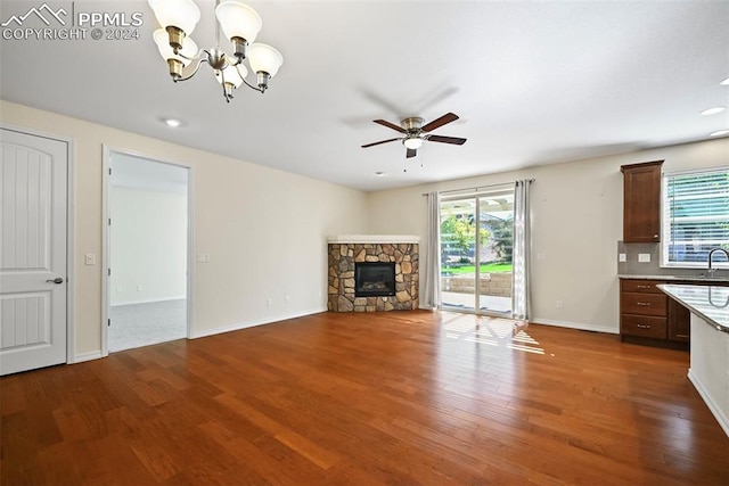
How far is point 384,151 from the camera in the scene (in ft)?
14.5

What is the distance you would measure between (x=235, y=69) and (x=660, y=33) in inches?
107

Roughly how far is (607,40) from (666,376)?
3.06 meters

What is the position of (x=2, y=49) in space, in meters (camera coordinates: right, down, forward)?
(-2.54, -1.36, 2.18)

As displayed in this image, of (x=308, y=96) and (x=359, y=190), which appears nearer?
(x=308, y=96)

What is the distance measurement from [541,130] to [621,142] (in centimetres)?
135

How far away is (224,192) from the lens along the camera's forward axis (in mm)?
4707

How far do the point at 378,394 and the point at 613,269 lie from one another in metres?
4.10

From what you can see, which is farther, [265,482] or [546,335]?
[546,335]

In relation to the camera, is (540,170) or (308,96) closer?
(308,96)

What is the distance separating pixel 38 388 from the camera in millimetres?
2709

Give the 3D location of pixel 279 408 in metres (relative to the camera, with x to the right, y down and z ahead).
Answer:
(-0.66, 1.28, 2.41)

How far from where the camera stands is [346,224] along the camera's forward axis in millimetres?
6938

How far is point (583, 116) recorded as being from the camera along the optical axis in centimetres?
323

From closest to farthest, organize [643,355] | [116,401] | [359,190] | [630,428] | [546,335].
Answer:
[630,428] < [116,401] < [643,355] < [546,335] < [359,190]

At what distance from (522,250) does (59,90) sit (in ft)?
20.0

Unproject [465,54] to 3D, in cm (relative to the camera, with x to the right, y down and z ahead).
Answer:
(72, -134, 221)

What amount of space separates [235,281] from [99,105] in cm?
269

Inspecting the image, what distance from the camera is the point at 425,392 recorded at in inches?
105

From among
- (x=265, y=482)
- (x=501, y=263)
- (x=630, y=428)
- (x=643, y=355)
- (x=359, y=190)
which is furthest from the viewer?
(x=359, y=190)

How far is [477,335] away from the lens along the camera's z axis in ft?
14.5

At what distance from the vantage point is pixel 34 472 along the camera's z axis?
1.69 m

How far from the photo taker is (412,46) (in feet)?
6.95
